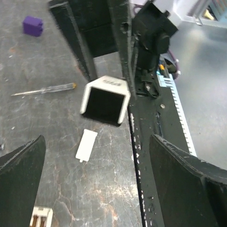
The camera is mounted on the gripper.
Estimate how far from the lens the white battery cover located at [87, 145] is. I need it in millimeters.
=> ~377 millimeters
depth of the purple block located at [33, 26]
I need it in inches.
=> ~19.6 inches
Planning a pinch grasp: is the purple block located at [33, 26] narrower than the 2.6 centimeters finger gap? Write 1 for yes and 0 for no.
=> 0
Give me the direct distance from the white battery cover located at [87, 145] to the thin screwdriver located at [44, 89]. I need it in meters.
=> ~0.154 meters
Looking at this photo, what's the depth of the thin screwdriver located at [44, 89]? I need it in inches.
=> ~17.0 inches
